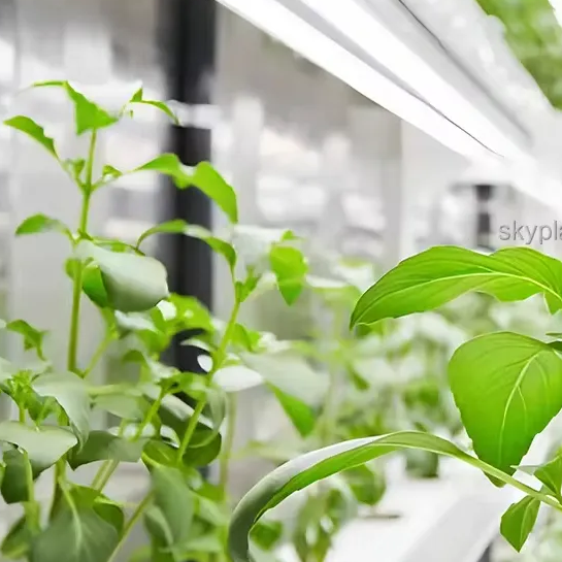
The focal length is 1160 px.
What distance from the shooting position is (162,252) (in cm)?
199

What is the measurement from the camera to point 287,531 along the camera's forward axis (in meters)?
2.36

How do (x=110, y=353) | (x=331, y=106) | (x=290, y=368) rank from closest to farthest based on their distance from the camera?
(x=290, y=368)
(x=110, y=353)
(x=331, y=106)

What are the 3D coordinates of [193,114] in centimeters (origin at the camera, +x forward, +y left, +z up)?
(203, 15, 29)

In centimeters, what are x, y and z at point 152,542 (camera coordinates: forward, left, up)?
(124, 14, -28)

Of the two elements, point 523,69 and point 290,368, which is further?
point 523,69

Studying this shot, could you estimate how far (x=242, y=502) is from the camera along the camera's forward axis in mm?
655

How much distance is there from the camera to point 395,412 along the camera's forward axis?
2452mm

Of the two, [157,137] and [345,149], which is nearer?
[157,137]

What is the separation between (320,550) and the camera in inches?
79.2

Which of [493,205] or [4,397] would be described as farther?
[493,205]

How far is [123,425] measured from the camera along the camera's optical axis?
113cm

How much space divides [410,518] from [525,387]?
5.67 feet

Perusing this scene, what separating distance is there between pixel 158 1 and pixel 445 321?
107 centimetres

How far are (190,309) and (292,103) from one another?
1225 mm

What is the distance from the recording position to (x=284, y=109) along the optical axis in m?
2.43

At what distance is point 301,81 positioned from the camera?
253 cm

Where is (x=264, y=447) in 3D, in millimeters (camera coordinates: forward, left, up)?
(1591, 23, -225)

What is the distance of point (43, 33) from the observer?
153 cm

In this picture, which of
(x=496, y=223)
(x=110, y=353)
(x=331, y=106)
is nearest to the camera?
(x=110, y=353)

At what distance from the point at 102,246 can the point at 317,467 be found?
453 millimetres

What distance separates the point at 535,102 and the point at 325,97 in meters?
0.62

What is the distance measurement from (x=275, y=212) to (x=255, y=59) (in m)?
0.32
